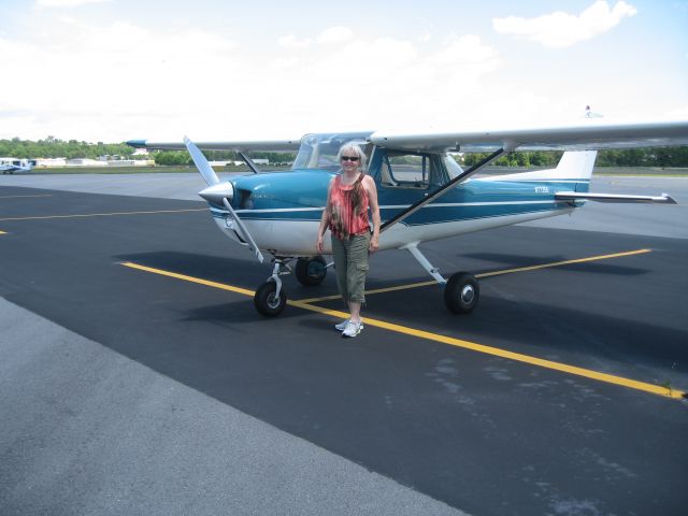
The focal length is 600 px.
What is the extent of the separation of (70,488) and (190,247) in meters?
9.11

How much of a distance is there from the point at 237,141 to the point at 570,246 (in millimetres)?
7234

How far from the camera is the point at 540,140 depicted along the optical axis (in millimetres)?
5957

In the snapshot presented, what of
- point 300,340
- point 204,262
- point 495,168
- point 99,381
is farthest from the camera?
point 495,168

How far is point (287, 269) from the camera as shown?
6.81 metres

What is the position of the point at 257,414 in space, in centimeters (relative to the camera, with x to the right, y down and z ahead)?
(-57, 104, 399)

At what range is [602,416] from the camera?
13.1 feet

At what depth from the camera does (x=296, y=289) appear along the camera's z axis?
26.5 ft

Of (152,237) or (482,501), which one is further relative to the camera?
(152,237)

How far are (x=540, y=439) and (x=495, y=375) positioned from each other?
1156 millimetres

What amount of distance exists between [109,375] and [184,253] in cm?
667

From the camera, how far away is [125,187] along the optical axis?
33.9 m

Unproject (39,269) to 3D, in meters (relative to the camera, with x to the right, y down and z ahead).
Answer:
(-4.71, 0.17, 9.30)

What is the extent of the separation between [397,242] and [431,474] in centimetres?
407

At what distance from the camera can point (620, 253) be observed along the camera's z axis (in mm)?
11492

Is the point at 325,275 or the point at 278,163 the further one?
the point at 278,163

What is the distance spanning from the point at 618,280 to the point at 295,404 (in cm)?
645

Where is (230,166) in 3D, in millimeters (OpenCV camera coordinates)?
(-15007, -12162, 79688)

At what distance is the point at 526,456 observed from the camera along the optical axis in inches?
134

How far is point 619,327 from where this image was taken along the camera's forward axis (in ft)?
20.6

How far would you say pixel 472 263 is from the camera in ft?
33.7

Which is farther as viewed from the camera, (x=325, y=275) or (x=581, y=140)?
(x=325, y=275)

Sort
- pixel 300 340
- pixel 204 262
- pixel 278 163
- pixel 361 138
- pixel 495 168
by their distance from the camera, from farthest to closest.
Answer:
pixel 495 168, pixel 278 163, pixel 204 262, pixel 361 138, pixel 300 340
